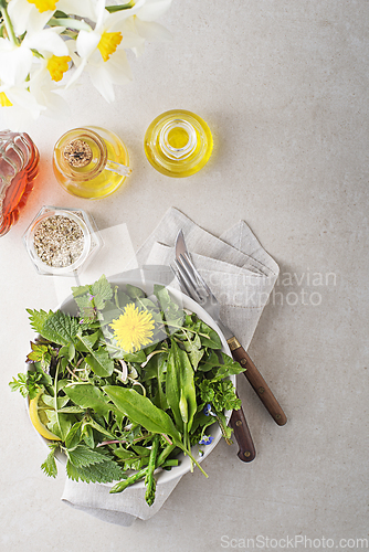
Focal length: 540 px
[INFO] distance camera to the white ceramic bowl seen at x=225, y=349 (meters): 0.486
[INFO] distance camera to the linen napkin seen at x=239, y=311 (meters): 0.543
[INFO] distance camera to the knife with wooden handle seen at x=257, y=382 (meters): 0.536
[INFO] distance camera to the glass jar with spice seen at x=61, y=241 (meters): 0.538
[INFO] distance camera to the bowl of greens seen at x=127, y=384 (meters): 0.477
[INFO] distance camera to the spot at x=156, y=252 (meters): 0.550
